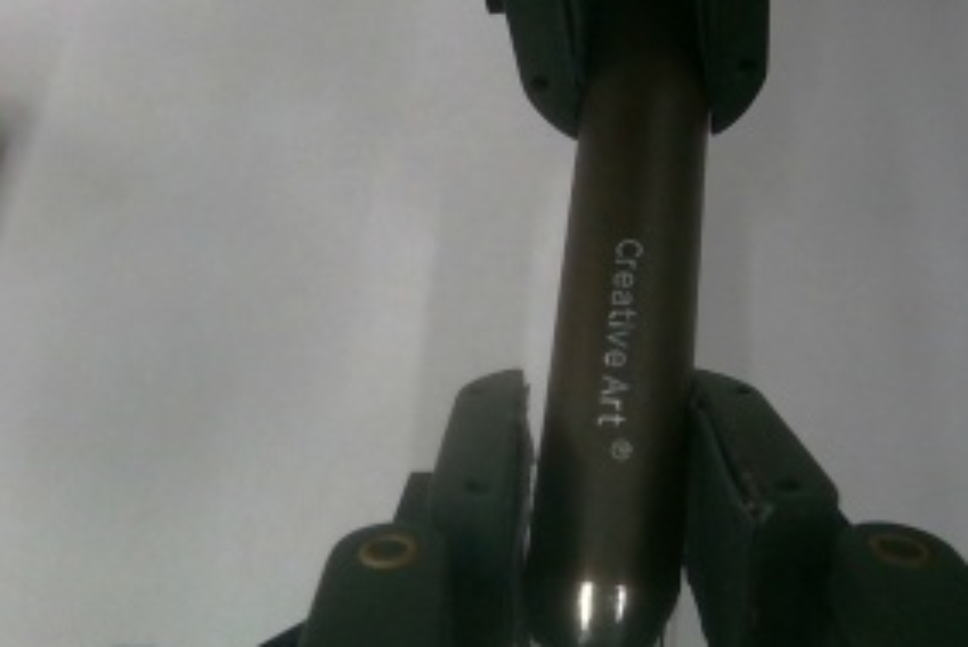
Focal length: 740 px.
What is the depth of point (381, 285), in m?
0.169
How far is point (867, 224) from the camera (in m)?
0.159
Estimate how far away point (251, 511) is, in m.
0.153
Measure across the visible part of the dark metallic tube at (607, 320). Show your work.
Real size: about 1.6 cm
Opposite edges: (559, 315), (691, 329)
Size in the image = sqrt((691 - 559)^2 + (329 - 315)^2) = 133 px
